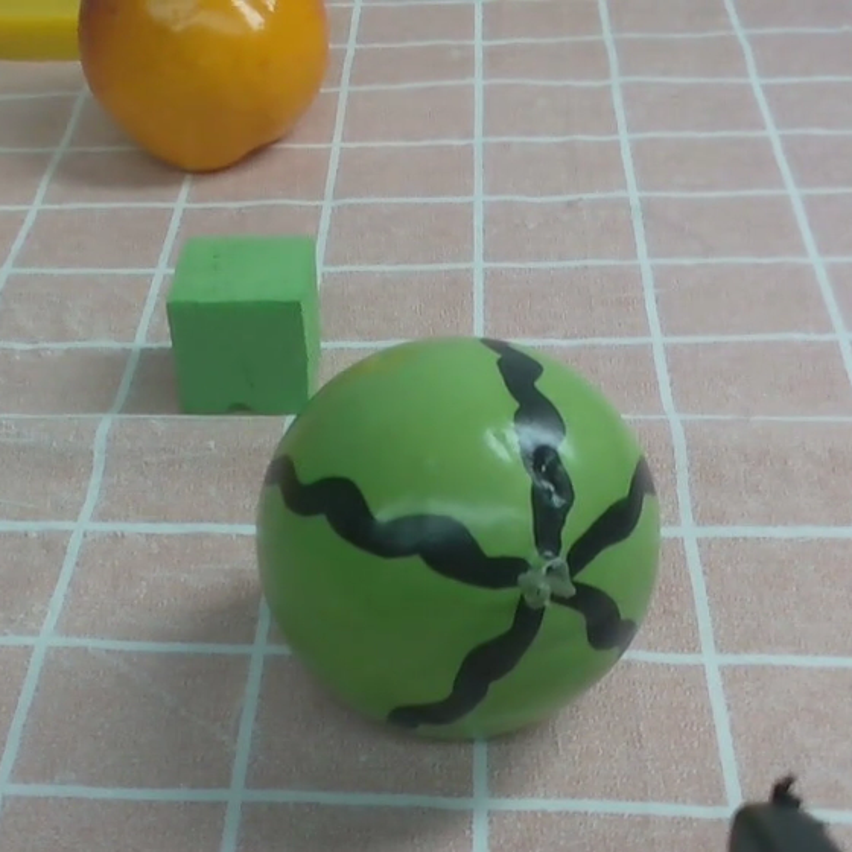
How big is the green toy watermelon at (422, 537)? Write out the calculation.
Real size ≈ 7.1 cm
Edges: (257, 537), (658, 537)
Size in the image = 658 − 257 = 401 px
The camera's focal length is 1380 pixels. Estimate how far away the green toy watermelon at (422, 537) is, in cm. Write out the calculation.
Depth = focal length × real size ÷ size in the image = 1380 × 7.1 ÷ 401 = 24.4 cm
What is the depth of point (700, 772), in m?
0.27
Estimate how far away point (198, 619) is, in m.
0.31
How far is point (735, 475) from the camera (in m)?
0.33
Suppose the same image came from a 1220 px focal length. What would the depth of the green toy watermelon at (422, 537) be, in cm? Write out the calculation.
Depth = focal length × real size ÷ size in the image = 1220 × 7.1 ÷ 401 = 21.6 cm
